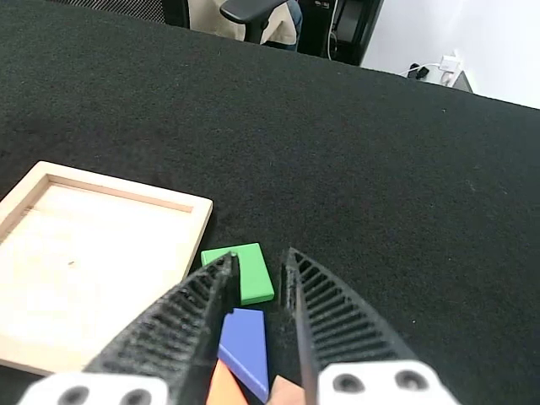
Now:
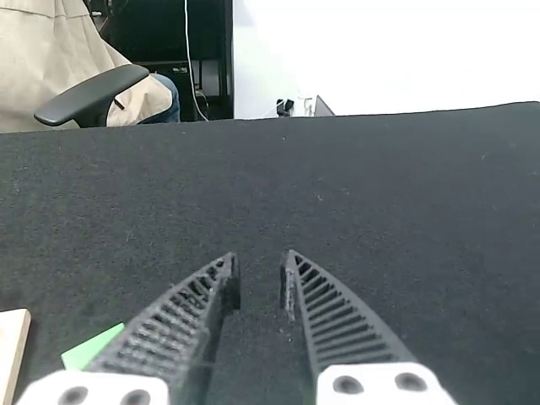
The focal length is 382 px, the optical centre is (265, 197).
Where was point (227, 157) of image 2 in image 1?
[379, 112]
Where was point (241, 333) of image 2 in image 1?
[365, 295]
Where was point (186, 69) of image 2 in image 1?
[328, 5]
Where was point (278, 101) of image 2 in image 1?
[413, 66]
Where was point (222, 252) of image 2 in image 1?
[358, 209]
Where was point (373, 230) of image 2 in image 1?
[525, 242]
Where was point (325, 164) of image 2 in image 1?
[485, 152]
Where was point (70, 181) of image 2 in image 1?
[224, 91]
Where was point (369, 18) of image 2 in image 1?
out of view
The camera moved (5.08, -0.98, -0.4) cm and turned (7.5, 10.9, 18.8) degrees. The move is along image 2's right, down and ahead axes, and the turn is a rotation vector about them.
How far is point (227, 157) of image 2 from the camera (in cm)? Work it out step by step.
In image 1: (379, 112)
Lens distortion: small
With the camera's turn undone = (379, 112) rotated by (-7.5, -10.9, -18.8) degrees = (279, 146)
Shift in x = 279 - 227 = 52 px
Pixels from centre = 279 - 265 = 14 px
Depth = (focal length * move right - pixels from centre * move ahead) / shift = (382 * 5.08 - 14 * (-0.4)) / 52 = (1940.56 - (-5.6)) / 52 = 1946.16 / 52 = 37.4 cm
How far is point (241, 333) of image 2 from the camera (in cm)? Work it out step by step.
In image 1: (365, 295)
Lens distortion: small
With the camera's turn undone = (365, 295) rotated by (-7.5, -10.9, -18.8) degrees = (328, 318)
Shift in x = 328 - 241 = 87 px
Pixels from centre = 328 - 265 = 63 px
Depth = (focal length * move right - pixels from centre * move ahead) / shift = (382 * 5.08 - 63 * (-0.4)) / 87 = (1940.56 - (-25.2)) / 87 = 1965.76 / 87 = 22.6 cm
